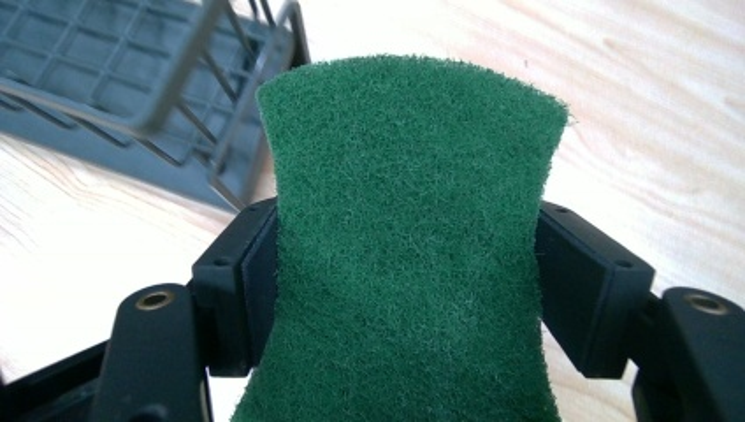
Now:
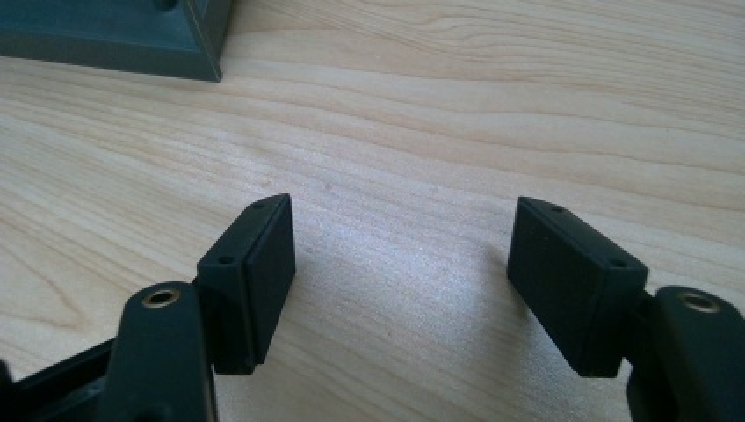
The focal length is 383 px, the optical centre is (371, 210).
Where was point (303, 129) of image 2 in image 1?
hidden
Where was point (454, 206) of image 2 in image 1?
hidden
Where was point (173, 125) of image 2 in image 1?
hidden
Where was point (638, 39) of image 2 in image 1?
hidden
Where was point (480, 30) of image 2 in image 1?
hidden
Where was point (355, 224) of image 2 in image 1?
hidden
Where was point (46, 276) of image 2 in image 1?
hidden
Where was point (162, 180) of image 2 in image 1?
hidden
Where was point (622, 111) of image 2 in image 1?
hidden
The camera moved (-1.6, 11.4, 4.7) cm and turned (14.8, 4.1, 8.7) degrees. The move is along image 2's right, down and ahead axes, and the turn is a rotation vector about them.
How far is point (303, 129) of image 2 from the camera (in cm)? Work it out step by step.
In image 1: hidden, so can't triangulate
Depth by eye ≈ 13.0 cm
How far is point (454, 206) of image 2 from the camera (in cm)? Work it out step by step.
In image 1: hidden, so can't triangulate
Depth by eye ≈ 11.6 cm
